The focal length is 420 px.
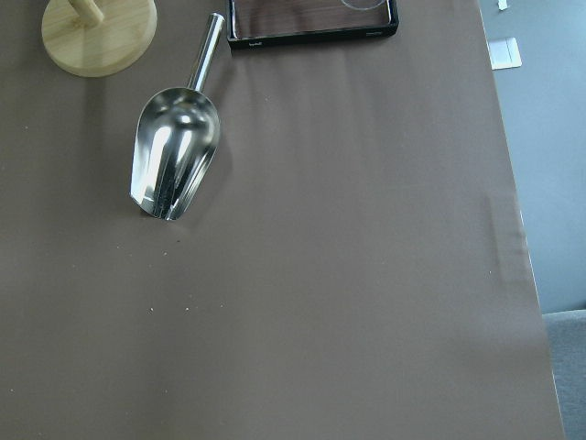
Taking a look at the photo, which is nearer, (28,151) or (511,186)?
(511,186)

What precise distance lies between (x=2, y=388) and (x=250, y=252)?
1.003 ft

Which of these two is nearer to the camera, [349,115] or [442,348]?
[442,348]

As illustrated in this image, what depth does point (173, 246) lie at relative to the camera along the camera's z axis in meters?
0.482

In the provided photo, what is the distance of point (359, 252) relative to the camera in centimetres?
47.0

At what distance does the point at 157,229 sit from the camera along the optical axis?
0.487 meters

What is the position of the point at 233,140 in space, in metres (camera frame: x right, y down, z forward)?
(-0.072, -0.093, 0.507)

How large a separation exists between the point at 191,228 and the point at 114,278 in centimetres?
10.2

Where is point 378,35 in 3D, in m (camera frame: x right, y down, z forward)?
(0.104, -0.226, 0.523)

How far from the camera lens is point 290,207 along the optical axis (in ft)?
1.592

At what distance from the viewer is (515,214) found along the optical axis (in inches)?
18.50

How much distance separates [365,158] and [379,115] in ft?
0.187

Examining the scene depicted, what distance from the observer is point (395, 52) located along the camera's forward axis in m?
0.521

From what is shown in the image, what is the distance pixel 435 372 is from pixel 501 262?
0.454 feet

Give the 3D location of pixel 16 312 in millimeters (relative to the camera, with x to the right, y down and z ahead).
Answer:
(-313, 105, 475)

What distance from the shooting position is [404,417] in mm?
430

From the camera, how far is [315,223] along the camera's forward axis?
480mm

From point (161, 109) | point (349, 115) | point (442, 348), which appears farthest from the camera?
point (349, 115)

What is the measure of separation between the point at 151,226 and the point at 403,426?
0.346 metres

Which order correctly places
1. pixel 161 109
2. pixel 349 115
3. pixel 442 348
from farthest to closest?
pixel 349 115 > pixel 161 109 > pixel 442 348

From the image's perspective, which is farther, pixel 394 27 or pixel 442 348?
pixel 394 27

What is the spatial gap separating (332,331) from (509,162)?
277 millimetres

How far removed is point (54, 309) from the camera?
0.473 m
